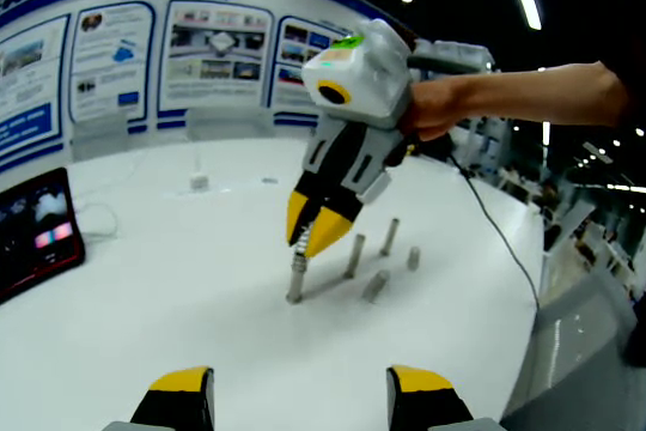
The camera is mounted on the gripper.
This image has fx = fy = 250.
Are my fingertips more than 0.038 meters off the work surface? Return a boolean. true
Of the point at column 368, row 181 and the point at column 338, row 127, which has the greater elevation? the point at column 338, row 127
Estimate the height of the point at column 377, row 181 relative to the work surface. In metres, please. 0.141 meters
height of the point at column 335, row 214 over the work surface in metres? 0.109 meters
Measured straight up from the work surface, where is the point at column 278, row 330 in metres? 0.000 meters
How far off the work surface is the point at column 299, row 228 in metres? 0.082 meters
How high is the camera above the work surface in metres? 0.190 meters
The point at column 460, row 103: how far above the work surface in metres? 0.232 meters
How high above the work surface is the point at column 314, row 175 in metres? 0.128 meters
